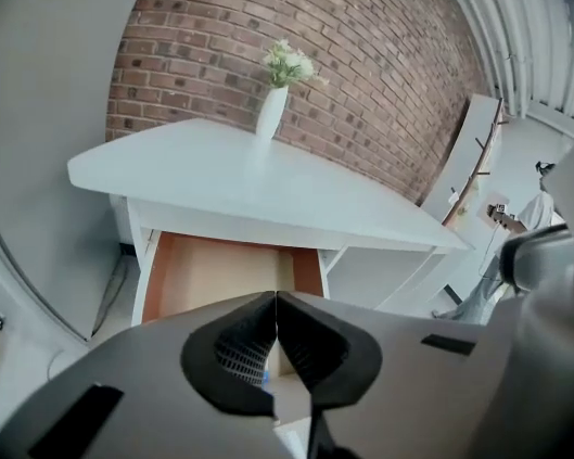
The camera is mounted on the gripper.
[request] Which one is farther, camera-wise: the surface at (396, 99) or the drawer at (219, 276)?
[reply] The surface at (396, 99)
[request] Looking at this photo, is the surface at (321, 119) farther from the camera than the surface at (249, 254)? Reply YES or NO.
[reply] YES
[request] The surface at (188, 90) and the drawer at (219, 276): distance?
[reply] About 61.7 cm
